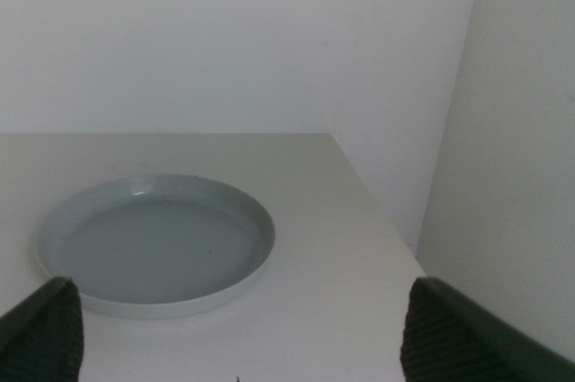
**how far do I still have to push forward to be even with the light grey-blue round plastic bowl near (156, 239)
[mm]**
292 millimetres

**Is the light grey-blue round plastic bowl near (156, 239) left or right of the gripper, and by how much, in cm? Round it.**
left 6 centimetres

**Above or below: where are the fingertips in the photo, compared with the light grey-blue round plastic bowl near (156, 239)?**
below

